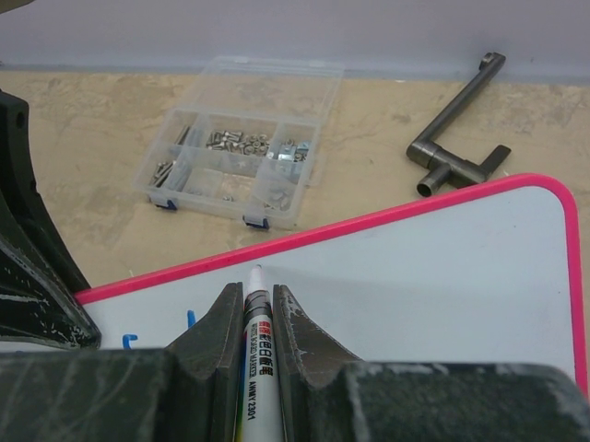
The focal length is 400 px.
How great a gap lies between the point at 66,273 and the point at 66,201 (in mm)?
366

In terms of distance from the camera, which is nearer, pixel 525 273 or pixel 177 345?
pixel 177 345

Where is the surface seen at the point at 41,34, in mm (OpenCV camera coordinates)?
(-418, -307, 626)

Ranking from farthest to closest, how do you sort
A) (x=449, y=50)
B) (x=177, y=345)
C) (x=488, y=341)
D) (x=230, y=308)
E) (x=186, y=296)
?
(x=449, y=50) > (x=488, y=341) > (x=186, y=296) > (x=230, y=308) > (x=177, y=345)

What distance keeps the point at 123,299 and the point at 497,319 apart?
0.613 ft

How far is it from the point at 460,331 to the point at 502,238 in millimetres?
50

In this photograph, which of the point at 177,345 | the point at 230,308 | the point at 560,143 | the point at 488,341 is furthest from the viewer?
the point at 560,143

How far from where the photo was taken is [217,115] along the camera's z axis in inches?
20.03

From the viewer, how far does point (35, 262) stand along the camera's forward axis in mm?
166

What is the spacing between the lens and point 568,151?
46.5cm

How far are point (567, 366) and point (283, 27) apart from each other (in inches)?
19.74

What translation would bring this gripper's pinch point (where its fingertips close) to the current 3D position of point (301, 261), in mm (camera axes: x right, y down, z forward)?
(16, -9, 44)

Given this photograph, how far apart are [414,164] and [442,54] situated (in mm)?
177

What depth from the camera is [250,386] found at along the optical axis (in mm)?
92

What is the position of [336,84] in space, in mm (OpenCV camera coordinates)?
(54, -185, 548)

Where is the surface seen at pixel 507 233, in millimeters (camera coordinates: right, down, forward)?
(103, 6, 202)

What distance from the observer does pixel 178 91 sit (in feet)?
1.911

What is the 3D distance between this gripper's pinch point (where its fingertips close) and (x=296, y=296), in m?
0.047

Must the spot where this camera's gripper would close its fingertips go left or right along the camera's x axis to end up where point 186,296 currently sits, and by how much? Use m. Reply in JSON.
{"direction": "left", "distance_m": 0.039}

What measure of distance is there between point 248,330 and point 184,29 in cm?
57.8

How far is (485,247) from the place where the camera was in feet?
0.662

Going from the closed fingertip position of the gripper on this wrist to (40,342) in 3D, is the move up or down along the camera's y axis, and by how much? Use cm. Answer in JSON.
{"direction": "down", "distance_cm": 2.9}

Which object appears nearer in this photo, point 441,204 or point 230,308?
point 230,308

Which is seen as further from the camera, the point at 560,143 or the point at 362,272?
the point at 560,143

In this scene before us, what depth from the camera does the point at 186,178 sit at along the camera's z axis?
0.486 m

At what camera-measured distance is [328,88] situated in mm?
550

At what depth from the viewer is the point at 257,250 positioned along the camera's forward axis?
189mm
